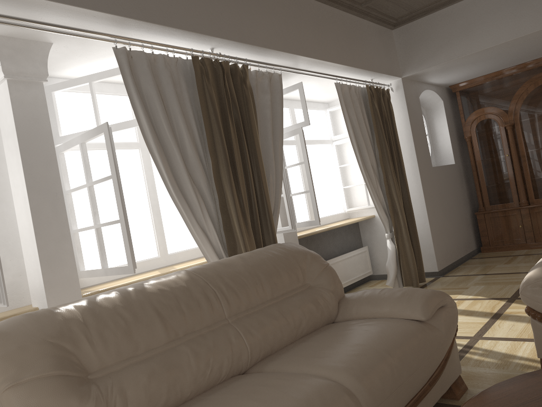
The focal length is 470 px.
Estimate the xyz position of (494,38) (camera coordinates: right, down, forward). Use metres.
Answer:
(2.24, -1.64, 4.69)

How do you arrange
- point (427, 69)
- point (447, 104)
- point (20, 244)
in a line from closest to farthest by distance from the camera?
point (20, 244)
point (427, 69)
point (447, 104)

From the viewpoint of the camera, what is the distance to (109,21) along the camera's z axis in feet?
8.60

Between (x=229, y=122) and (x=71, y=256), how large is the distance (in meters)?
1.33

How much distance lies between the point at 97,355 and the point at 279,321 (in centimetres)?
85

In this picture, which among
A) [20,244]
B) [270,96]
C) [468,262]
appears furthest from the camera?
[468,262]

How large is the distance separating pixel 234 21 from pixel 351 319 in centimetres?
217

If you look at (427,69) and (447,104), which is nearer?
(427,69)

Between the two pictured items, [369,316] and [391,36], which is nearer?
[369,316]

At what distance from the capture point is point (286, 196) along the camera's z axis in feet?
13.2

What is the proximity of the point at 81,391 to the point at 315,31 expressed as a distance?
3494 mm

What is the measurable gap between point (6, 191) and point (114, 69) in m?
1.03

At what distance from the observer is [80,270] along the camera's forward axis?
10.5 feet

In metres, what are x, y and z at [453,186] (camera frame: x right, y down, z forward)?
(2.36, -0.22, 6.08)

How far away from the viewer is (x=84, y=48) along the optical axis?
2.93 meters

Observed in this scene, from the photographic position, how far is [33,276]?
2667mm

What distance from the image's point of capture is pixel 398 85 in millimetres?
5381

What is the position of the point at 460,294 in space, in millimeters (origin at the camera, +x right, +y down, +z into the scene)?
(1756, 847, 4356)

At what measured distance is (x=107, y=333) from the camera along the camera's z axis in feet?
5.48

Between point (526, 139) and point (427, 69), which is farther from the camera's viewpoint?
point (526, 139)

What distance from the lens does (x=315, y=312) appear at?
237cm

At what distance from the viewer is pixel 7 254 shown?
9.22ft

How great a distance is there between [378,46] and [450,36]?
0.76 m
